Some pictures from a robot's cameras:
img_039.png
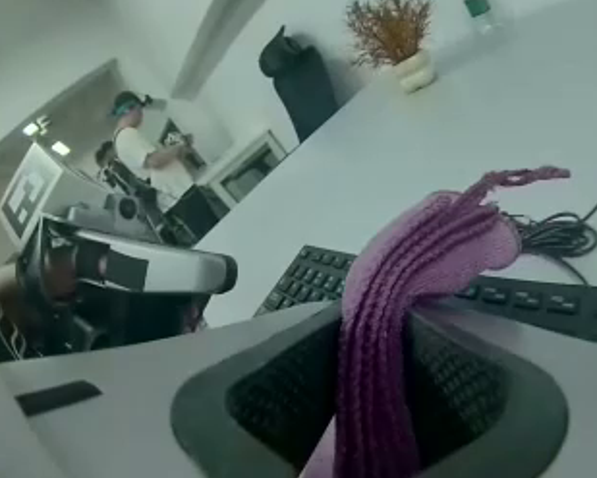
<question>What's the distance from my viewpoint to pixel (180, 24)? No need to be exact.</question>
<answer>149 cm</answer>
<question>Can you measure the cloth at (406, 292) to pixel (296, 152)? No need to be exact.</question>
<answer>80 cm</answer>
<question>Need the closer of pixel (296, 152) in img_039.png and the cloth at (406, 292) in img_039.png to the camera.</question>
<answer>The cloth at (406, 292) in img_039.png</answer>
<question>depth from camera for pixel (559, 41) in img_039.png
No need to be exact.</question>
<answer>29 cm</answer>
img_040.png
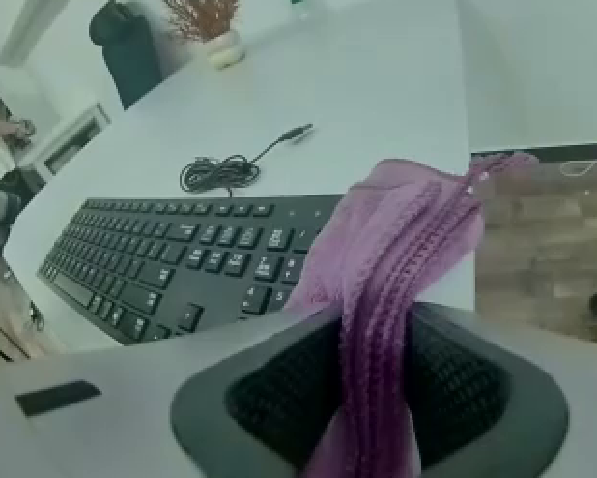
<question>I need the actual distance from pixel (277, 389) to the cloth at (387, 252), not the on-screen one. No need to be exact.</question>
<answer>5 cm</answer>
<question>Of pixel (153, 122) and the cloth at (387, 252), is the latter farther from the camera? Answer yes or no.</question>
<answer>No</answer>
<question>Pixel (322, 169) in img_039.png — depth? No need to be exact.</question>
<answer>58 cm</answer>
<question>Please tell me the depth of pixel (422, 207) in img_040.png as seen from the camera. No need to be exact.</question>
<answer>10 cm</answer>
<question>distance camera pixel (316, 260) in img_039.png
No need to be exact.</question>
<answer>32 cm</answer>
